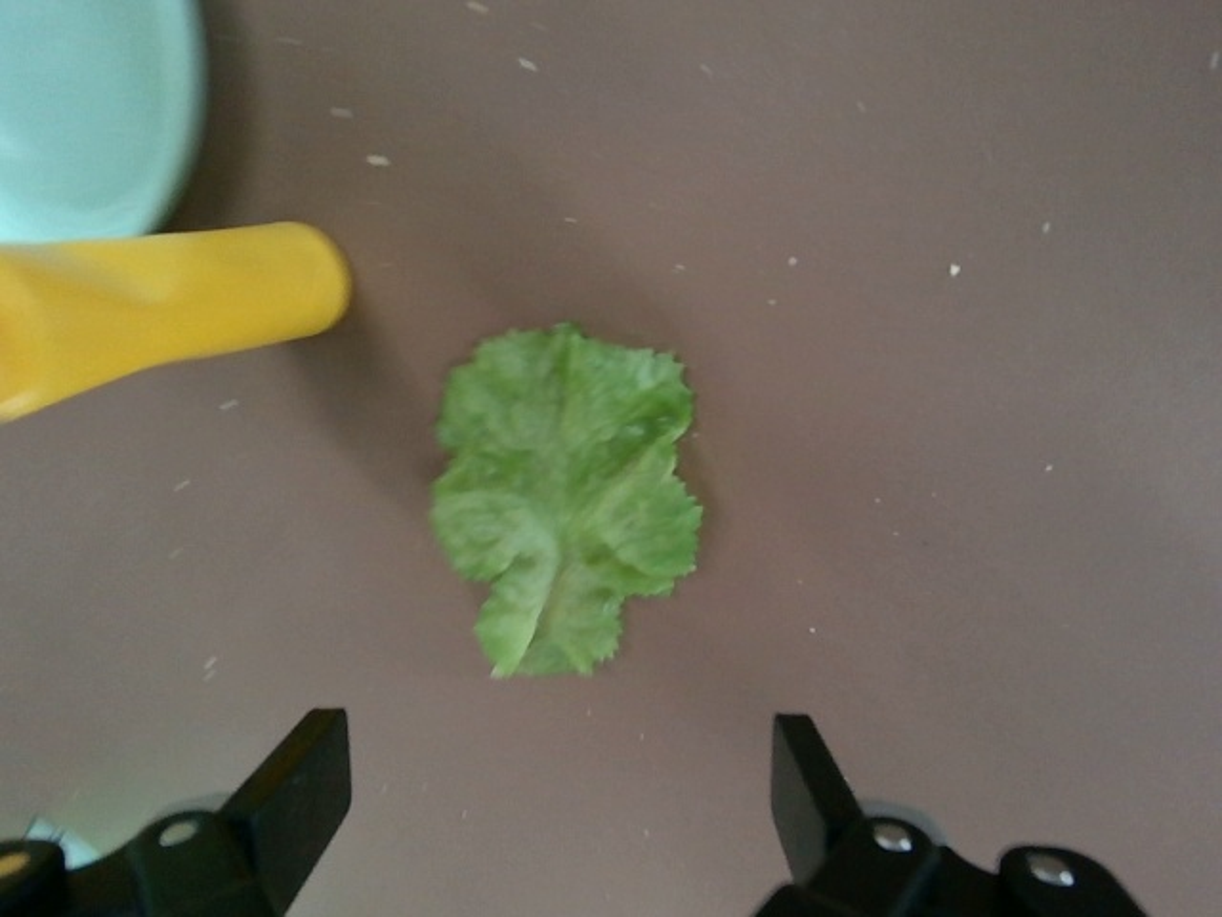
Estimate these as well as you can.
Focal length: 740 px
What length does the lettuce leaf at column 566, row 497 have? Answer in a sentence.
The true length of the lettuce leaf at column 566, row 497, not its pixel size, is 15 cm.
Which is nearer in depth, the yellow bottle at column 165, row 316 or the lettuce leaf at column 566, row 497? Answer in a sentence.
Between the yellow bottle at column 165, row 316 and the lettuce leaf at column 566, row 497, the one that comes first in depth is the yellow bottle.
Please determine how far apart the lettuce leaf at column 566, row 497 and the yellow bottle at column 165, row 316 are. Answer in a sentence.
Measured point to point, the lettuce leaf at column 566, row 497 and the yellow bottle at column 165, row 316 are 15 cm apart.
